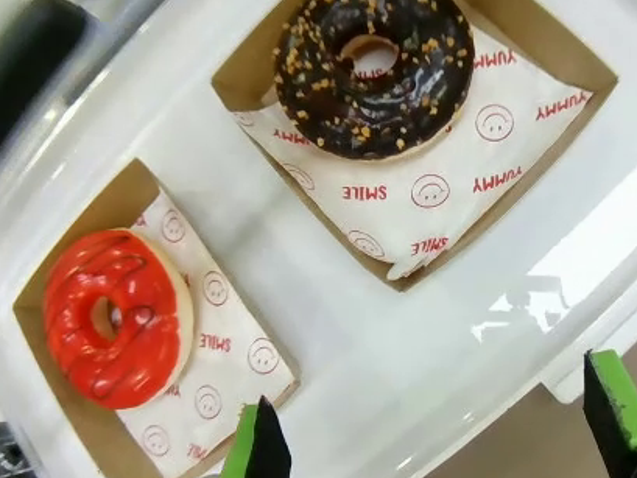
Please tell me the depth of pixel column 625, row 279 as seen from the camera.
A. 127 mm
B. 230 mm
B.
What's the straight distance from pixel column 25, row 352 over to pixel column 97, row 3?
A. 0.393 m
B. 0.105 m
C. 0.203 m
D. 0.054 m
C.
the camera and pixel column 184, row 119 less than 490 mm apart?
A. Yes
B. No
A.
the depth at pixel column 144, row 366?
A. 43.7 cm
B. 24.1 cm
B.
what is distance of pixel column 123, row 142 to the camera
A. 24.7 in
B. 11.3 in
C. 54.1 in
B.
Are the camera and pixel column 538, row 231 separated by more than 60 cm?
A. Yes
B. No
B.
